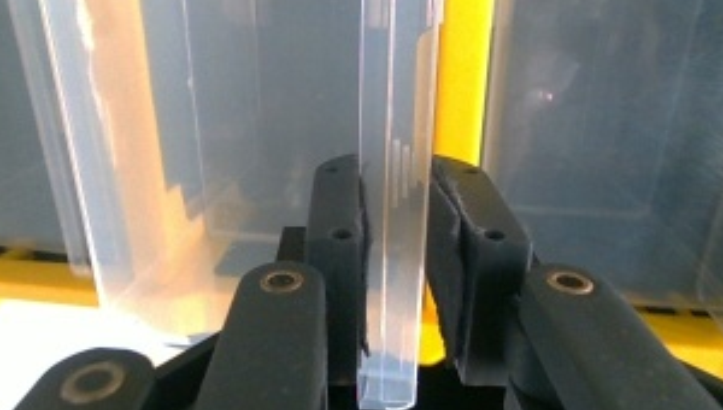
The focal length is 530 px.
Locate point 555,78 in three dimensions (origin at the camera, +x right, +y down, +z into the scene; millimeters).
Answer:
(53, -35, 143)

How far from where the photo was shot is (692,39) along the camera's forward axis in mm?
136

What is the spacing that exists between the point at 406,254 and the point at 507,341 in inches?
0.88

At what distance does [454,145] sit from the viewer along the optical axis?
5.50 inches

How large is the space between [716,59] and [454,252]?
10.5cm

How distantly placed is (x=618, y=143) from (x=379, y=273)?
0.093m

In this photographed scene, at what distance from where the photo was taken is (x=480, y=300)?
77mm

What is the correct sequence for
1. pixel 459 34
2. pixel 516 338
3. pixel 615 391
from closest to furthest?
pixel 615 391 → pixel 516 338 → pixel 459 34

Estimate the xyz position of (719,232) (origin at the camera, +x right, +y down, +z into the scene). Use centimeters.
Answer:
(10.1, 0.8, 14.8)

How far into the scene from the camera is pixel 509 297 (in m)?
0.077

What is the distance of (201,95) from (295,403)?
0.392 feet

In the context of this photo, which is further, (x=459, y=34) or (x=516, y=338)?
(x=459, y=34)

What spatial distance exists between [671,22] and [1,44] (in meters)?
0.190

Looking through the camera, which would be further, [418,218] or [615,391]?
[418,218]

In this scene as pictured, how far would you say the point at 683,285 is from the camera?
156mm

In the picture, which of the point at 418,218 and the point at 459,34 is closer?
the point at 418,218

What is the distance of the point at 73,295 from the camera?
0.573 feet

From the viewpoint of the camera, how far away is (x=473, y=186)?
9.3 centimetres

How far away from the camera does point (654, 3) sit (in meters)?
0.134

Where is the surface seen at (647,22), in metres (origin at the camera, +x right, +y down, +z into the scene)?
(0.075, -0.048, 0.136)

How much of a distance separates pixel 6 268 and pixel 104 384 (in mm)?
152

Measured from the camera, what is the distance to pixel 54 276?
0.177 meters

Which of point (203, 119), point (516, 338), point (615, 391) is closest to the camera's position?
point (615, 391)
